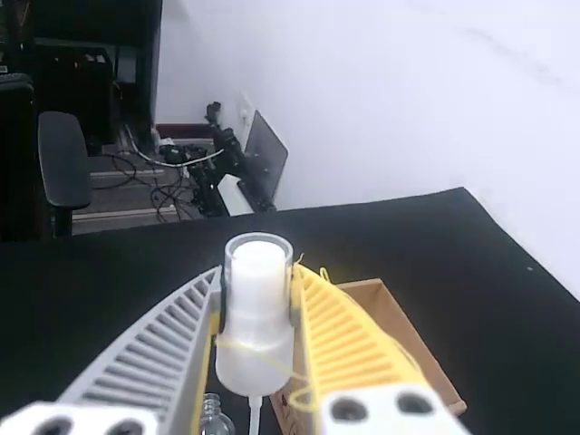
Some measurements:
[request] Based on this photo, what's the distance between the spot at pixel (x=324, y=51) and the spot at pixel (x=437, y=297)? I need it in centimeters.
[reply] 82.7cm
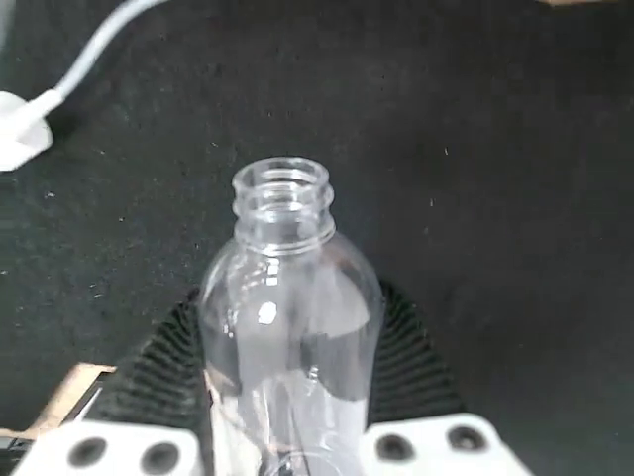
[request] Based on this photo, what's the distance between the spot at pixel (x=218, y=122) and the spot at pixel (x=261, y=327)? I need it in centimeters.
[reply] 9.0cm
